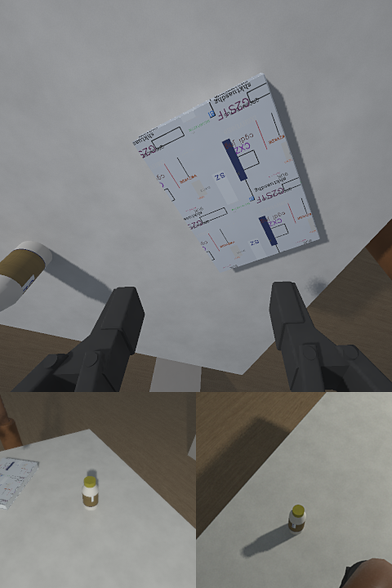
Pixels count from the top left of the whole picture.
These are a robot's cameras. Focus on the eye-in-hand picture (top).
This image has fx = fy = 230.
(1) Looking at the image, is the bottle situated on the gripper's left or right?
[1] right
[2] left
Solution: 2
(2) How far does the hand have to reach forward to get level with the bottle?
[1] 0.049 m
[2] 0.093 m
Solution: 2
